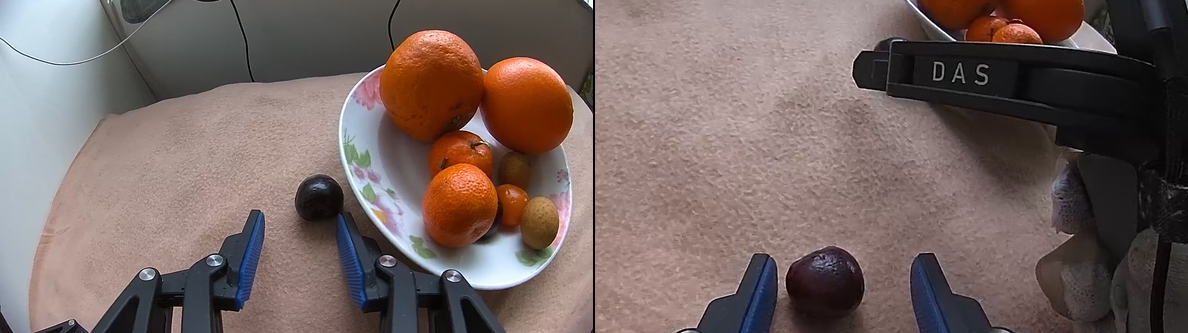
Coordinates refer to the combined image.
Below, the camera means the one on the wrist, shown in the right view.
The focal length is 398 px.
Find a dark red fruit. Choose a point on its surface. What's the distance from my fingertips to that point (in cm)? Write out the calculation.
Where the fingertips would meet: pixel (843, 266), depth ≈ 13.1 cm
Dark red fruit: pixel (825, 282), depth ≈ 11.5 cm
Forward = object depth - fingertip depth = 11.5 - 13.1 = -1.6 cm
Right of the fingertips ≈ -0.6 cm
Down from the fingertips ≈ 0.1 cm
Straight-line distance = √(forward² + right² + down²) = √((-1.6)² + (-0.6)² + 0.1²) = 1.7 cm
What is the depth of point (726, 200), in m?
0.143
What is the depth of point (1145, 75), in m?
0.073
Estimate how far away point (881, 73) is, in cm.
18.9
